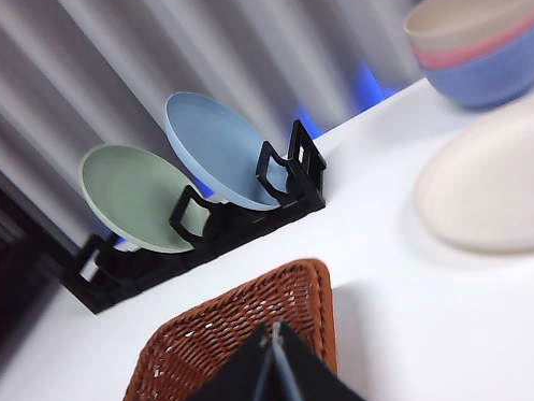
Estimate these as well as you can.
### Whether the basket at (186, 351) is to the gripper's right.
No

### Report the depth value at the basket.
43.7 cm

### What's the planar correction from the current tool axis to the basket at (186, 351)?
Left: 7.8 cm, down: 17.8 cm

